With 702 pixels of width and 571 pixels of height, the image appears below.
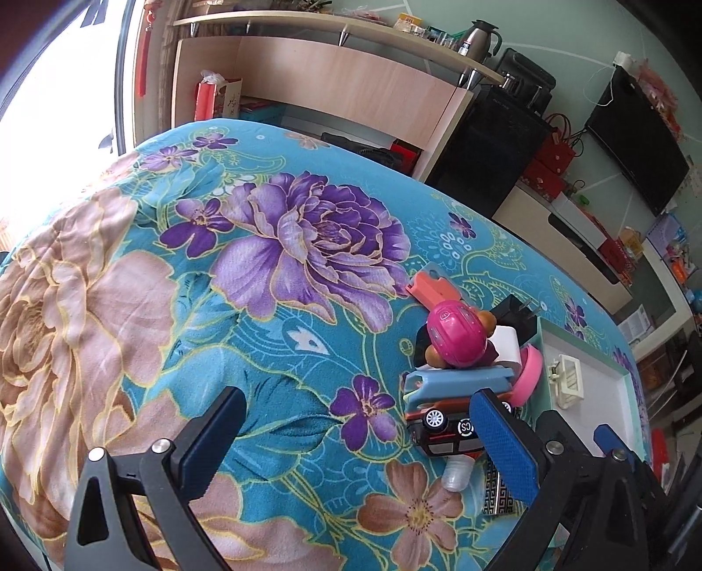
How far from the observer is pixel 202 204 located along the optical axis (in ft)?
0.689

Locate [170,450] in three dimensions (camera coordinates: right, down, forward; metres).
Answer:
(-0.057, 0.043, 0.061)

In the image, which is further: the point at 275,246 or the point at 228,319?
the point at 275,246

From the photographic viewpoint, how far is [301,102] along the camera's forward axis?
1103 mm

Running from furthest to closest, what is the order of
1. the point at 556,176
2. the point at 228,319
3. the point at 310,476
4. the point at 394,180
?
1. the point at 556,176
2. the point at 394,180
3. the point at 228,319
4. the point at 310,476

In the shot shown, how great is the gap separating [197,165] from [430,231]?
0.291 m

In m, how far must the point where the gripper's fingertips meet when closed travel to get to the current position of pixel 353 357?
0.049

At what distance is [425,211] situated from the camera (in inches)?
12.56

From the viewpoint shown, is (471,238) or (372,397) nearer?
(372,397)

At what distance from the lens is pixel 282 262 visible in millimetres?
207

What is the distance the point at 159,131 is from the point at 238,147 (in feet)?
4.034

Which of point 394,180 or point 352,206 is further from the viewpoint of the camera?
point 394,180

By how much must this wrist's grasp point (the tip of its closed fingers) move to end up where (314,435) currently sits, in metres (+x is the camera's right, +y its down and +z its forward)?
(-0.024, 0.037, 0.011)

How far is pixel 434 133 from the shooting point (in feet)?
3.385

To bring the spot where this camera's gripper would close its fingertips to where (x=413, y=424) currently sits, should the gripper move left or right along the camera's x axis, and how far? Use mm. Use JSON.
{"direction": "right", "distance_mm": 33}

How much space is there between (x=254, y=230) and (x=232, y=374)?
130mm

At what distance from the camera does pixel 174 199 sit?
200mm

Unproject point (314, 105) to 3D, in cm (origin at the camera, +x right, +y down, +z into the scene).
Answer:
(-22.0, -107.8, 110.9)

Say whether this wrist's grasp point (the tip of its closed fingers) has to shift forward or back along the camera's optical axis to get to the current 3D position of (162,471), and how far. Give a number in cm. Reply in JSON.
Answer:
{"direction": "back", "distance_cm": 8.0}

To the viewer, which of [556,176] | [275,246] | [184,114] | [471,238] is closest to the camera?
[275,246]

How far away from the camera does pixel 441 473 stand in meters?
0.151

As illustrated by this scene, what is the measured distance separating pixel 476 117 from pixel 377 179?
3.081 feet

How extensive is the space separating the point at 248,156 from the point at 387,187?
0.188 metres

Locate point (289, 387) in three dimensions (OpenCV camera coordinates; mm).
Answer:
(-40, 46, 155)

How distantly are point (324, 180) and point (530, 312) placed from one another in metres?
0.268

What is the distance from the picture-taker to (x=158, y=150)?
0.241 metres

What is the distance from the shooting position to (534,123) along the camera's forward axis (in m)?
0.741
